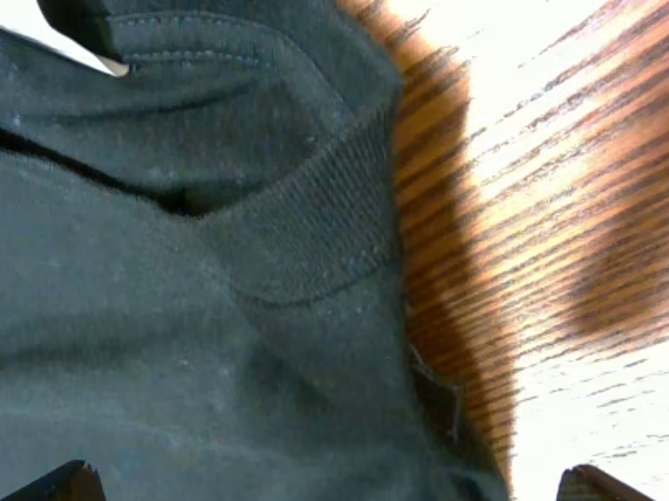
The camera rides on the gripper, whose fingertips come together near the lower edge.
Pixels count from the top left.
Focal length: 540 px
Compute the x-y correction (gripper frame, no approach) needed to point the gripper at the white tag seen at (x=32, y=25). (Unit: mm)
left: 65, up: 77
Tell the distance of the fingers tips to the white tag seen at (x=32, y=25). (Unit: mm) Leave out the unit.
117
